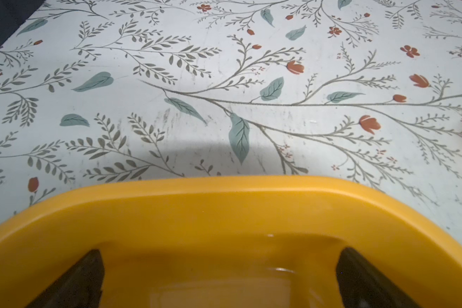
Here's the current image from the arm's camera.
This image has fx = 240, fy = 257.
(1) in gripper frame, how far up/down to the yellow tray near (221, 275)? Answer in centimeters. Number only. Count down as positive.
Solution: 2.7
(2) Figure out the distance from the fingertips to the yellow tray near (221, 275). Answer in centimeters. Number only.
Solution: 3.0
